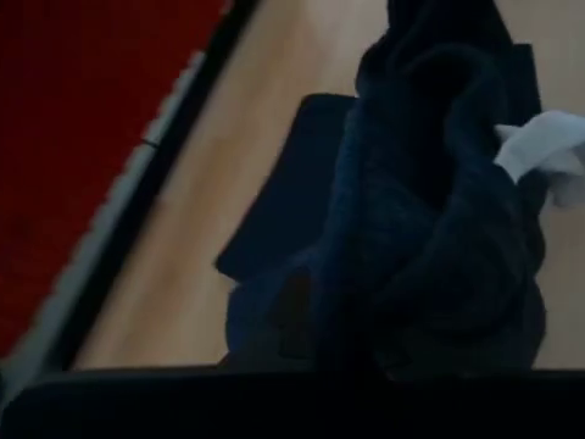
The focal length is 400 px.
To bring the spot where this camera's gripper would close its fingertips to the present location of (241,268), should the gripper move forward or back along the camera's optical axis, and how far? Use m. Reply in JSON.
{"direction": "forward", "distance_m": 0.208}

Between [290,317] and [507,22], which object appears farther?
[507,22]

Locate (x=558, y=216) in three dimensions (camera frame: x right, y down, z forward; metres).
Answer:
(0.157, -0.002, 0.227)

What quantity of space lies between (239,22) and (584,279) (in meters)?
0.441

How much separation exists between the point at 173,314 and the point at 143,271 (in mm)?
65

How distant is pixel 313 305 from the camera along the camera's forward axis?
0.271 ft

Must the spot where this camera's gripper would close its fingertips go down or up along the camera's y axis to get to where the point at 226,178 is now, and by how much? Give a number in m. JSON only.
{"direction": "up", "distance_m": 0.059}

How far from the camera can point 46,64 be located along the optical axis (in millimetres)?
317

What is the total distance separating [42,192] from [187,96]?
179 mm

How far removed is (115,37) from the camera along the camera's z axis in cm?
35.9

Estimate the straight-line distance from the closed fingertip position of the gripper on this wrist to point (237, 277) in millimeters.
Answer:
215

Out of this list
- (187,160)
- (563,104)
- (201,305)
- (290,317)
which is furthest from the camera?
(187,160)

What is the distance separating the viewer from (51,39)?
0.317m

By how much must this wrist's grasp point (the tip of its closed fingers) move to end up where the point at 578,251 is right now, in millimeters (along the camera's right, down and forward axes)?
(147, -2, 106)

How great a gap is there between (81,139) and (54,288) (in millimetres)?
138

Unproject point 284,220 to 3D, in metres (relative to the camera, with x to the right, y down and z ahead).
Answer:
(-0.006, 0.001, 0.319)

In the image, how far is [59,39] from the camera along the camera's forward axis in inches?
12.65

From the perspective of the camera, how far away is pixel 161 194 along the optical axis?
41.1 cm

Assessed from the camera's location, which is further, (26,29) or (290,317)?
(26,29)

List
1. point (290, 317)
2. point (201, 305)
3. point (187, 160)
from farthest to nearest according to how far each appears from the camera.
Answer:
point (187, 160) → point (201, 305) → point (290, 317)

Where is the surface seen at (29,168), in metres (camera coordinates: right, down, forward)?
(-0.214, -0.041, 0.322)

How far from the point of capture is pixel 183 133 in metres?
0.437

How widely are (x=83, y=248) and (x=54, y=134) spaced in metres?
0.109

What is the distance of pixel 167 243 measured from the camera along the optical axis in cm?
37.6

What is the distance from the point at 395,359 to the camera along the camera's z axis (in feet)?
0.200

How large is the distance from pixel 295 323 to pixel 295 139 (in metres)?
0.292

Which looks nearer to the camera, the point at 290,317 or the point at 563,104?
the point at 290,317
